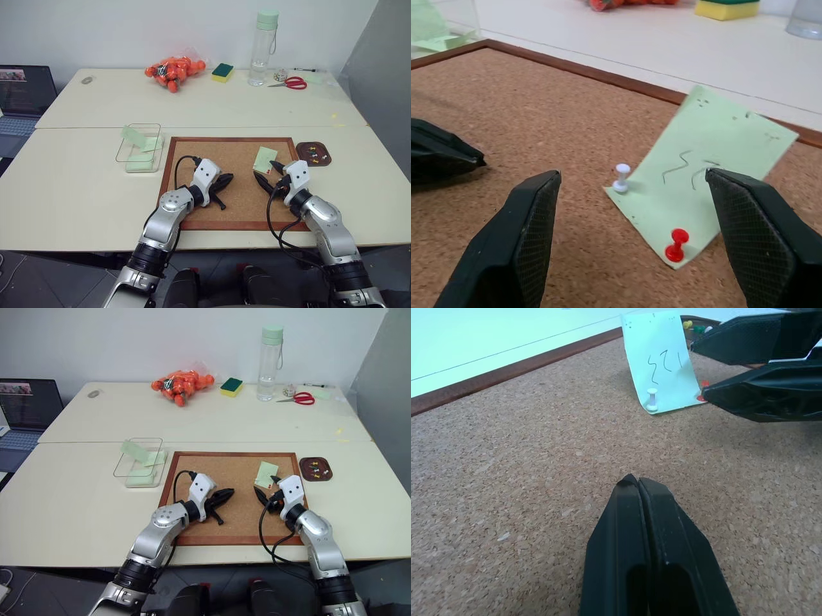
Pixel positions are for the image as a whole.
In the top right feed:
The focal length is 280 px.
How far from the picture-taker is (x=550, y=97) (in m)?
0.215

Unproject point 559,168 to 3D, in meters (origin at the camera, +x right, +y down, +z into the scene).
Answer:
(-0.031, 0.008, 0.149)

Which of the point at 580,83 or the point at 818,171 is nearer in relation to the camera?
the point at 818,171

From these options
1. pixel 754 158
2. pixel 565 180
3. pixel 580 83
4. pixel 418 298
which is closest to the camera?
pixel 418 298

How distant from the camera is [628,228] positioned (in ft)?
0.397

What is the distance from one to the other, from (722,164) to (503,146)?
0.120 m

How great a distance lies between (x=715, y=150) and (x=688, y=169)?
0.050 ft

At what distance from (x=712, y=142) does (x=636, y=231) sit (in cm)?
5.2

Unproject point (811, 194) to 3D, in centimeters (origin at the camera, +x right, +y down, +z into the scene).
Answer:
(9.8, 2.1, 14.4)

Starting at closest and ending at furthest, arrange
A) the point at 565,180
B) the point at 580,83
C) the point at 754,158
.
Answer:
the point at 754,158, the point at 565,180, the point at 580,83

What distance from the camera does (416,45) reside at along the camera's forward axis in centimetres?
29.4

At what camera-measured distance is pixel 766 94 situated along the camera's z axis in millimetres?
263

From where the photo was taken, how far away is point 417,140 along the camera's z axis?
120 mm

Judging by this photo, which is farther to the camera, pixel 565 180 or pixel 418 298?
pixel 565 180

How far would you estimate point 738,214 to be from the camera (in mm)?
83

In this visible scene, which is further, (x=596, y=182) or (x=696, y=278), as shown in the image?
(x=596, y=182)

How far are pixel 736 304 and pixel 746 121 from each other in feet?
0.239

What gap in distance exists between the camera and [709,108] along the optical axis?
133 mm

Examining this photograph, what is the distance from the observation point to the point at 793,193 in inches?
5.66

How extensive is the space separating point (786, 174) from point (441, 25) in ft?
1.180

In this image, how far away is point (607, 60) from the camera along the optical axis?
31.5cm

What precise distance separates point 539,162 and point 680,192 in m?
0.076

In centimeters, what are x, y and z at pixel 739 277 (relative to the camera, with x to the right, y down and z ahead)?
(3.6, 3.7, 8.4)
